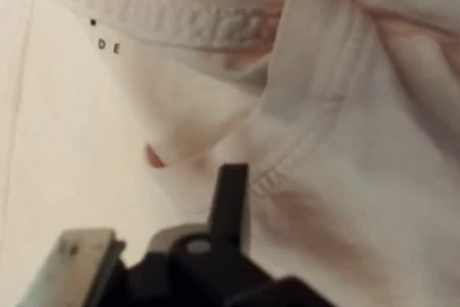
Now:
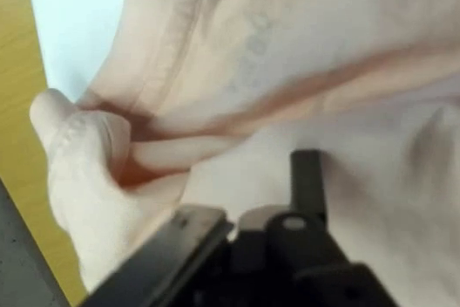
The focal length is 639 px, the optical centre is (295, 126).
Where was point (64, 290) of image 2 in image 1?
out of view
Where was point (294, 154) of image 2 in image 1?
moved
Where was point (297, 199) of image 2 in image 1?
on the gripper
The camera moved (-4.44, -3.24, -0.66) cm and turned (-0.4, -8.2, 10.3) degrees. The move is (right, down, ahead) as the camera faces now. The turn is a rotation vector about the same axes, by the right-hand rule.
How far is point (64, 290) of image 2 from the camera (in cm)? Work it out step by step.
Same point in image 1: out of view, so can't triangulate
Estimated depth ~ 49.0 cm
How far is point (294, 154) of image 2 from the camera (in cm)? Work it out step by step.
Same point in image 1: it moved, so can't triangulate
Estimated depth ~ 16.2 cm
